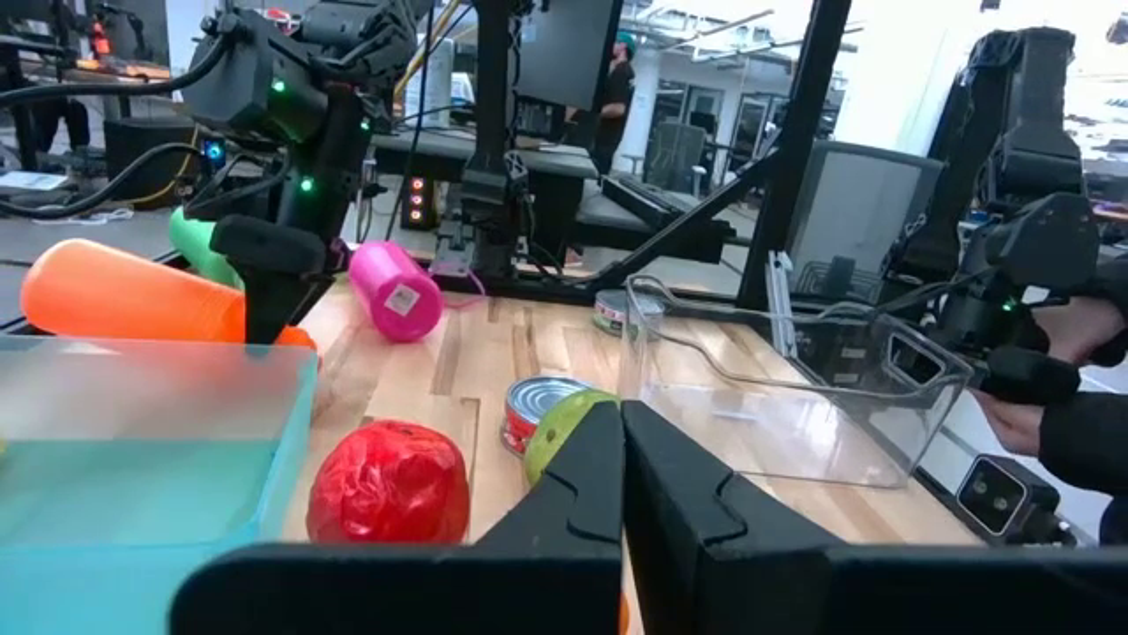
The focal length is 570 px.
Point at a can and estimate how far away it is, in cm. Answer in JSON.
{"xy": [538, 394], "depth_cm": 44.3}
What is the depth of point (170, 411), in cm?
37.1
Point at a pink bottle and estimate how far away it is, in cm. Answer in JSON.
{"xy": [393, 284], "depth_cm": 54.5}
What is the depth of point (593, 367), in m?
0.59
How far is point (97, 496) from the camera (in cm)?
31.7
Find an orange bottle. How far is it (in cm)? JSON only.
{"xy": [154, 302], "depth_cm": 37.9}
